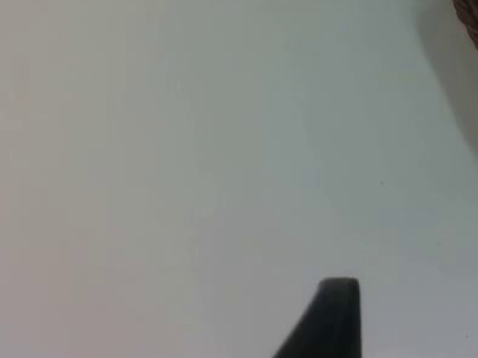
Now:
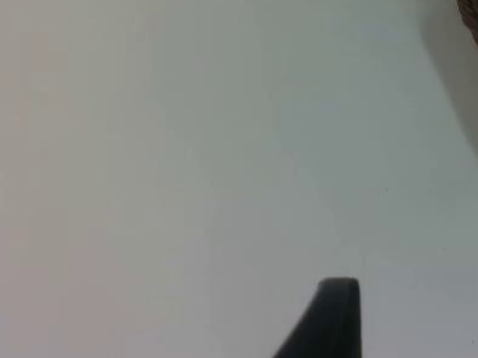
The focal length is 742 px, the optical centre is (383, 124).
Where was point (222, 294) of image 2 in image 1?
[216, 289]
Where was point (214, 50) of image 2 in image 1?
[208, 44]
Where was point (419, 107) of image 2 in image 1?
[413, 102]
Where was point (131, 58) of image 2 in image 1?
[125, 53]
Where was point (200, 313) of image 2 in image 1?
[194, 309]
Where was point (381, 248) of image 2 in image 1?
[375, 243]
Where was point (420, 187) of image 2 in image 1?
[414, 182]
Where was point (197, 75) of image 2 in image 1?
[191, 70]
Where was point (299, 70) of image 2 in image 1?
[293, 65]
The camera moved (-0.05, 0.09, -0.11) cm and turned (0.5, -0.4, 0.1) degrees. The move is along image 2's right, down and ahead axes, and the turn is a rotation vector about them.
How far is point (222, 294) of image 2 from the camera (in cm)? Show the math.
Same point in image 1: (216, 289)
Lens distortion: small
Without the rotation = (216, 289) rotated by (-0.5, 0.4, -0.1) degrees = (221, 296)
Parallax in y = 296 - 294 = 2 px, too small to triangulate
Depth by eye ≈ 48.0 cm
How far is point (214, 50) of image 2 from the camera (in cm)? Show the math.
Same point in image 1: (208, 44)
Lens distortion: small
Without the rotation = (208, 44) rotated by (-0.5, 0.4, -0.1) degrees = (213, 51)
Parallax in x = 213 - 214 = -1 px, too small to triangulate
Depth by eye ≈ 60.0 cm
